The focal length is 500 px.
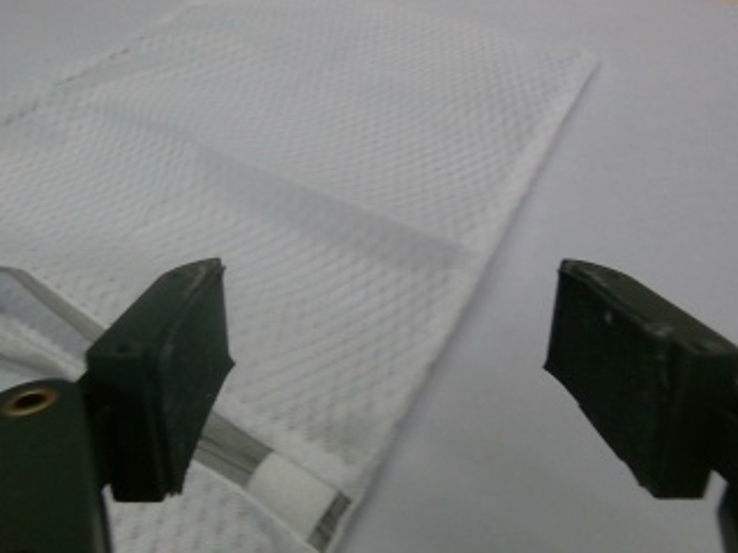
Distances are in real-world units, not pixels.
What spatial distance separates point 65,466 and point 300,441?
0.373ft

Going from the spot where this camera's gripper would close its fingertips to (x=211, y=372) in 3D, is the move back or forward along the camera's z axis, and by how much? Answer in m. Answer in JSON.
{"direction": "back", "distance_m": 0.024}

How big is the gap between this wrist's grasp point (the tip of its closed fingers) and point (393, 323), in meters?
0.076

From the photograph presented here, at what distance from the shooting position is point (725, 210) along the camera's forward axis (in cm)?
21.2

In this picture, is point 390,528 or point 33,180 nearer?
point 390,528

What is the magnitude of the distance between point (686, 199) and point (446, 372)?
0.448ft

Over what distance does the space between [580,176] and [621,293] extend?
16.5 centimetres

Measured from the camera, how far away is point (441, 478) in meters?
0.152

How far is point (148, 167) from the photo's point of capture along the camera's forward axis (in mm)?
254

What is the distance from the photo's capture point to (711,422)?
0.230 feet

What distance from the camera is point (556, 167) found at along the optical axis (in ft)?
0.774

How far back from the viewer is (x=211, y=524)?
146 mm

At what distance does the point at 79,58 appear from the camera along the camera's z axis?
13.08 inches

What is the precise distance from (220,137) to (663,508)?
24.8 centimetres

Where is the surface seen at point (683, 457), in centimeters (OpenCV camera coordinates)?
(4.5, 2.6, 7.2)

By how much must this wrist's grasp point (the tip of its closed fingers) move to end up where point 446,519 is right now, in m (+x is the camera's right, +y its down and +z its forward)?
(0.015, 0.064, 0.032)

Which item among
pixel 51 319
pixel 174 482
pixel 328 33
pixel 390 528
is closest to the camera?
pixel 174 482

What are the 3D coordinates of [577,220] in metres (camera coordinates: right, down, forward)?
(0.089, -0.024, 0.214)

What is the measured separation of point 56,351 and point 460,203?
0.174m

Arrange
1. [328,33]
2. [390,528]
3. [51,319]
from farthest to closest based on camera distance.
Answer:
1. [328,33]
2. [51,319]
3. [390,528]

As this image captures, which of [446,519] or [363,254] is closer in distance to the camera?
[446,519]

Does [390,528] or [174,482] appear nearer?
[174,482]

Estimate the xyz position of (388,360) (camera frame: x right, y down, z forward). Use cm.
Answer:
(0.7, 3.0, 17.8)

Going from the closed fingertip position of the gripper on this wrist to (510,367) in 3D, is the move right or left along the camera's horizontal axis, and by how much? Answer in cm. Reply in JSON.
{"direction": "right", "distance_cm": 4.2}

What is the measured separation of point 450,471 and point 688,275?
121 millimetres

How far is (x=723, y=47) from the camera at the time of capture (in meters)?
0.292

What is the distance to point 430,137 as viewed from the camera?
25.5 centimetres
